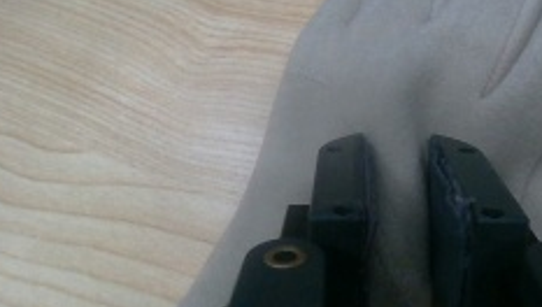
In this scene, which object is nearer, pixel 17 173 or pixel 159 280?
pixel 159 280

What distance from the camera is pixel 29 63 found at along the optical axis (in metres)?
0.18

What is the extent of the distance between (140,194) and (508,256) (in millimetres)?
106

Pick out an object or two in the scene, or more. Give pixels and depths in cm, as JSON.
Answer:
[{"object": "glove", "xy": [482, 29], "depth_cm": 11.0}]

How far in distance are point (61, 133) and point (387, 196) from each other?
0.360 feet

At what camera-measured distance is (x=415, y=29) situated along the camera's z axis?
0.390 feet

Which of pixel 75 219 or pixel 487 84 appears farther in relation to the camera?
pixel 75 219

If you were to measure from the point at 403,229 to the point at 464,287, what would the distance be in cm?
2.4

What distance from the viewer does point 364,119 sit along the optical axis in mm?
111

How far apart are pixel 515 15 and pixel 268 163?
0.224 ft

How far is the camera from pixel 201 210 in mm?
143

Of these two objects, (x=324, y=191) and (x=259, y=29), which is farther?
(x=259, y=29)

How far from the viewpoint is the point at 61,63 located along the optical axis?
0.596ft

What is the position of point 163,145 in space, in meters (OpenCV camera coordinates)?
(-0.031, -0.002, 0.156)

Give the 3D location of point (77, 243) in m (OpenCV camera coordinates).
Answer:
(-0.051, 0.024, 0.145)

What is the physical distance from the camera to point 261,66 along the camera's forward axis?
16.4cm

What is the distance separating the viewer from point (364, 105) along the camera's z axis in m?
0.11

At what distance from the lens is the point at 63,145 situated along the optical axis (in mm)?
163
